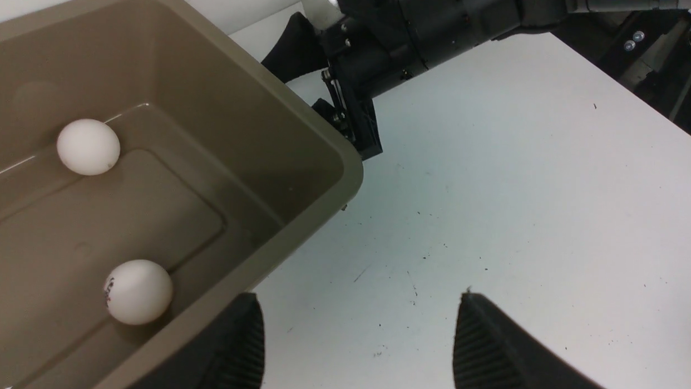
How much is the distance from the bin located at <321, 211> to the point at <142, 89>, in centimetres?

22.1 cm

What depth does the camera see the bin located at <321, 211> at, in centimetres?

31.1 cm

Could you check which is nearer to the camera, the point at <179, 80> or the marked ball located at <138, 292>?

The marked ball located at <138, 292>

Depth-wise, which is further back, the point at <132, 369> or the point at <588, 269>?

The point at <588, 269>

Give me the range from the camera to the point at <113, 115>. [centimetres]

42.2 cm

